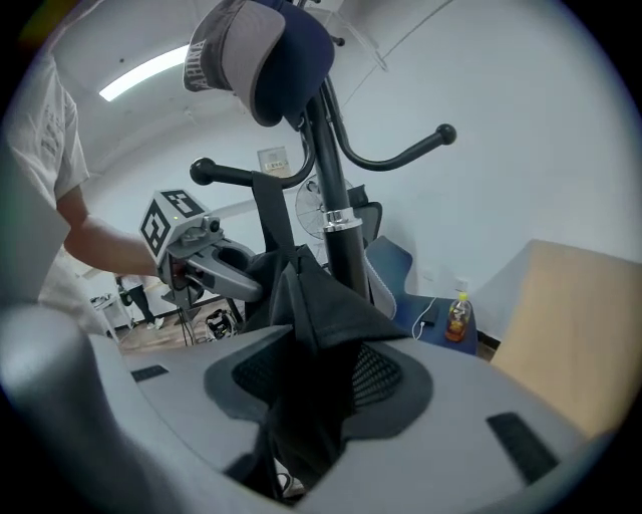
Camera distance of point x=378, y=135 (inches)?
42.1 inches
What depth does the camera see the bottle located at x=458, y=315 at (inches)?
16.9 inches
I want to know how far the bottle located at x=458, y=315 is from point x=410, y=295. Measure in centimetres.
38.1 centimetres
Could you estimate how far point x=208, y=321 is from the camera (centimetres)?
144.9 centimetres
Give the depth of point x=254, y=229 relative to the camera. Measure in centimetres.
235.9 centimetres
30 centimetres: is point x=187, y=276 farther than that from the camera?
no
